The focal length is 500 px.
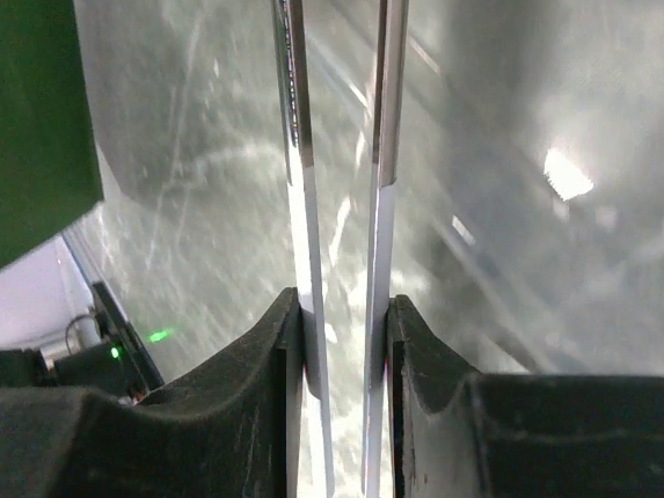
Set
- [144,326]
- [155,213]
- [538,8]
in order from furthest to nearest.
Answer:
[144,326] > [155,213] > [538,8]

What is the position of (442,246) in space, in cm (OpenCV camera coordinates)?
(3.3, -0.1, 14.7)

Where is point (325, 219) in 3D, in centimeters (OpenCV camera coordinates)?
(-0.2, -1.1, 19.3)

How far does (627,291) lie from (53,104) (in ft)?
1.122

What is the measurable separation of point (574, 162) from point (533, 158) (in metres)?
0.010

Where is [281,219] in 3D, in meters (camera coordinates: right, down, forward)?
(-0.022, -0.013, 0.219)

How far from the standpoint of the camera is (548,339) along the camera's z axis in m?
0.126

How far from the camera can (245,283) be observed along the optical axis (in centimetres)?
26.8

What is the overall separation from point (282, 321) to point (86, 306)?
0.639m

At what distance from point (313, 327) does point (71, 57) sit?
11.26 inches

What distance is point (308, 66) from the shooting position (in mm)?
175

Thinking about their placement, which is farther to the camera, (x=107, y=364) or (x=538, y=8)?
(x=107, y=364)

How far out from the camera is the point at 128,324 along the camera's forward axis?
1.714ft

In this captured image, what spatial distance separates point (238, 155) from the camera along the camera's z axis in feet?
0.773

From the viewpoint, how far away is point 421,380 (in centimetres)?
7.9

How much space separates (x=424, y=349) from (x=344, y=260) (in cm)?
9.6

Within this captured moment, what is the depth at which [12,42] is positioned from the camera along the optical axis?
0.281 metres

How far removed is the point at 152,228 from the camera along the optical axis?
372 mm

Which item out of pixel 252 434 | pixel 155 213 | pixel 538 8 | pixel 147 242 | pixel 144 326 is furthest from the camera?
pixel 144 326

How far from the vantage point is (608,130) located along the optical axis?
3.92 inches

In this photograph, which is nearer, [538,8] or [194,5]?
[538,8]

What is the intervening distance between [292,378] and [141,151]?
0.278 m

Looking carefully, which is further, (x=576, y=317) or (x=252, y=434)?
(x=576, y=317)
